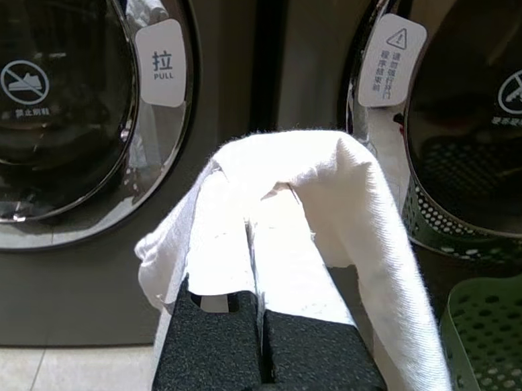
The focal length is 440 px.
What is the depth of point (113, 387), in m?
0.798
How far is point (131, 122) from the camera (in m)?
0.537
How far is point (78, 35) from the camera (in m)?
0.477
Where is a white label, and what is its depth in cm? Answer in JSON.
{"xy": [399, 36], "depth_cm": 44.1}
